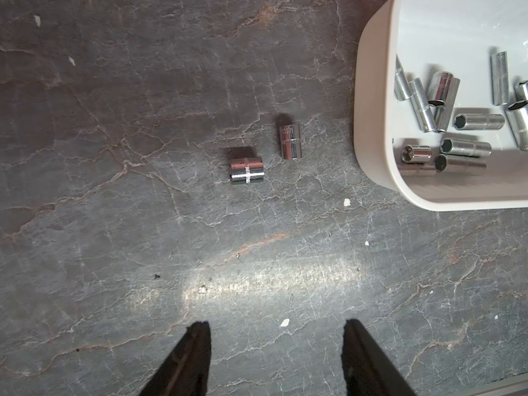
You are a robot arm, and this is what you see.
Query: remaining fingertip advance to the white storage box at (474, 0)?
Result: roughly 20.1 centimetres
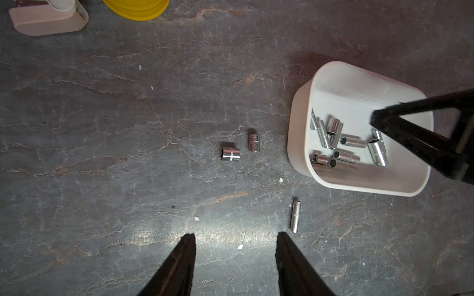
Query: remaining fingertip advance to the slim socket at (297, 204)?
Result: roughly 14.6 centimetres
